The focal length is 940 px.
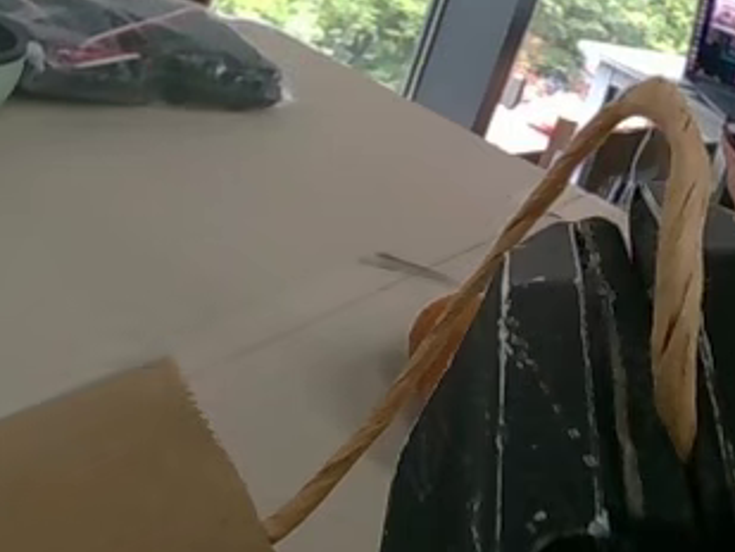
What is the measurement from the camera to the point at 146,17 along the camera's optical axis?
65.6 cm

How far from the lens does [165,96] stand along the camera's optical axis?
65.6 centimetres

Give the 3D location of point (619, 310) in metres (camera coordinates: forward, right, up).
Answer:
(0.069, 0.019, -0.003)

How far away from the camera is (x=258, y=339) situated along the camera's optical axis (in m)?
0.444

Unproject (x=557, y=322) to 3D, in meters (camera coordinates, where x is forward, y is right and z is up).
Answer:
(0.069, 0.014, -0.003)

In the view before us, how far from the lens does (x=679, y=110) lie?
7.7 centimetres

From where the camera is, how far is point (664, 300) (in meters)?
0.067

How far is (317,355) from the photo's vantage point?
17.50 inches

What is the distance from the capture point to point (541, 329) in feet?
0.224

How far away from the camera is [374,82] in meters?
0.829

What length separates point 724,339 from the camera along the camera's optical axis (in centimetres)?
6.3

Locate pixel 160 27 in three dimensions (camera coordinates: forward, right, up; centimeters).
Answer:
(65.0, -13.8, 16.8)
